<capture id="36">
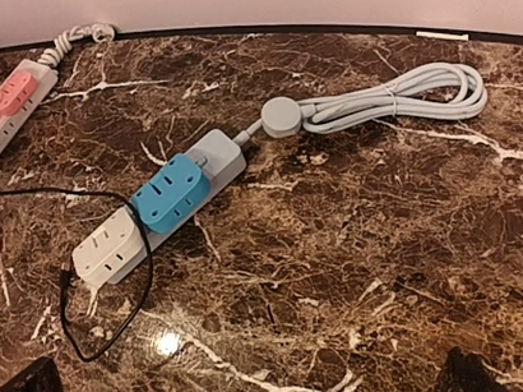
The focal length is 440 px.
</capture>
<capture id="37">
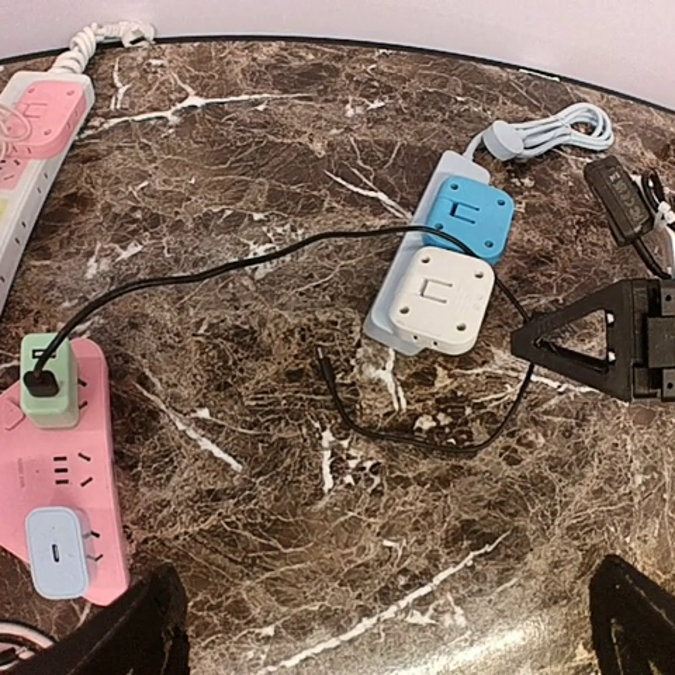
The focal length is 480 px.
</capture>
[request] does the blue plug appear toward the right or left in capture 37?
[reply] right
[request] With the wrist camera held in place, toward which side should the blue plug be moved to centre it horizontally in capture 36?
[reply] right
